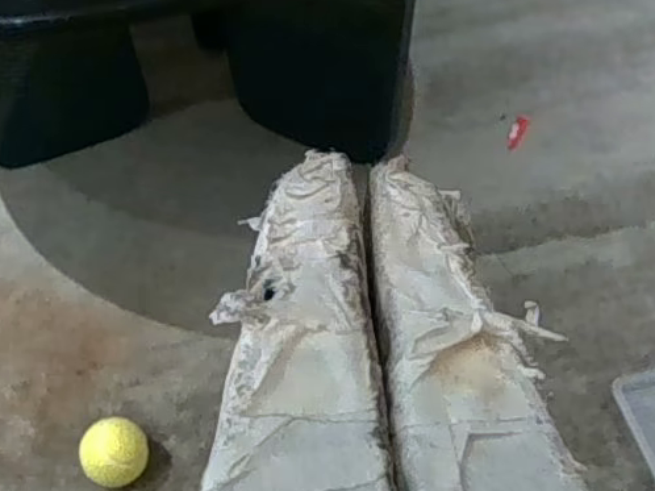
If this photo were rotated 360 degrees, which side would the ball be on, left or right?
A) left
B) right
A
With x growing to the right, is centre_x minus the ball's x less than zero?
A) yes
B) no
B
